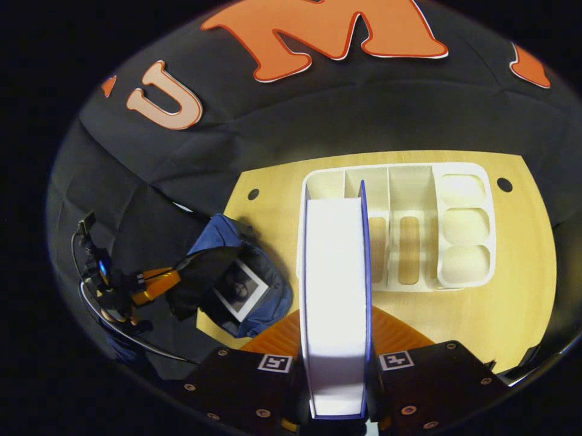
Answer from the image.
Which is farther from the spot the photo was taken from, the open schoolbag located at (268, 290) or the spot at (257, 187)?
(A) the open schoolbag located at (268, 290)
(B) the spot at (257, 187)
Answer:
B
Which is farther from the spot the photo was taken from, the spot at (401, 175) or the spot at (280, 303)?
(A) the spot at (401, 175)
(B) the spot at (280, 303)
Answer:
B
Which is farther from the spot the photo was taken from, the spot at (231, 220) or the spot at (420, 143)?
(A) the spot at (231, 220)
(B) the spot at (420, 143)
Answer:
A
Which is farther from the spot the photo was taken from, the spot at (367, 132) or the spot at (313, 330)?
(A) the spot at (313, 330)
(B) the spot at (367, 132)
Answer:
B
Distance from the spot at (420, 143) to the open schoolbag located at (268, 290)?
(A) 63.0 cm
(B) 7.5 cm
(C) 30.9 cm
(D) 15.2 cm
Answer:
A
